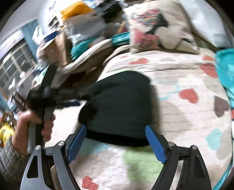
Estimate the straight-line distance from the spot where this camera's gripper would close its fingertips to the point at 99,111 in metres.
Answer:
0.085

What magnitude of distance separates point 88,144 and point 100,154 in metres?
0.046

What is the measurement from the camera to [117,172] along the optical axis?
0.140m

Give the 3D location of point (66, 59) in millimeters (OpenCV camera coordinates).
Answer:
(-447, -369, 663)

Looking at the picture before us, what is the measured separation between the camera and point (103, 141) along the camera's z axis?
20.0cm

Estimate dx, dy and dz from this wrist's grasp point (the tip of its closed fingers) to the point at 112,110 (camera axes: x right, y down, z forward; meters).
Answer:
(-0.008, -0.015, 0.061)

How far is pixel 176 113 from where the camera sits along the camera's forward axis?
18.0 cm

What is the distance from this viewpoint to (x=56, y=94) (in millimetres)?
159

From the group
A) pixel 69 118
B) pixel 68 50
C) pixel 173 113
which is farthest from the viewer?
pixel 69 118

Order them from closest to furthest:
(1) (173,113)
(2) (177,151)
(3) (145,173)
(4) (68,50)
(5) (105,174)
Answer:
1. (2) (177,151)
2. (3) (145,173)
3. (5) (105,174)
4. (1) (173,113)
5. (4) (68,50)

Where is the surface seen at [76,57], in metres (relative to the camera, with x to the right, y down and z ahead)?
(-0.315, -0.350, 0.617)

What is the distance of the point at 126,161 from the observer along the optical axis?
0.501 ft

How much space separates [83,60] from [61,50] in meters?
0.349

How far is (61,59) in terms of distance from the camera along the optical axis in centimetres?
69.0

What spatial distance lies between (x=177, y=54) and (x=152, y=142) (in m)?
0.418

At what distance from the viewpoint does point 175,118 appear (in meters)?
0.173

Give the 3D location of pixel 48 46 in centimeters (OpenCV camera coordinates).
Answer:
(-68.2, -54.3, 58.8)

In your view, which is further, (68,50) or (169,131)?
(68,50)

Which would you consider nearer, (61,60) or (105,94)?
(105,94)

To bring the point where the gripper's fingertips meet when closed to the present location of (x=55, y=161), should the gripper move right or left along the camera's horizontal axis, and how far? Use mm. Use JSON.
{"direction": "left", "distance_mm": 49}

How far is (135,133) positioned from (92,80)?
1.117 m

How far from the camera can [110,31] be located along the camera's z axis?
67.1 cm

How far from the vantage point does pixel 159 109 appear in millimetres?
207

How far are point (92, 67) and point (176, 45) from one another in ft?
1.907

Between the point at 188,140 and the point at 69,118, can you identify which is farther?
the point at 69,118

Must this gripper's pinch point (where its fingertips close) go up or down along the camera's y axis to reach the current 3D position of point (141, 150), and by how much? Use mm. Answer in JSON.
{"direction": "down", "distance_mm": 66}

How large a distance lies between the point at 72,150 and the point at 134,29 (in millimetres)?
530
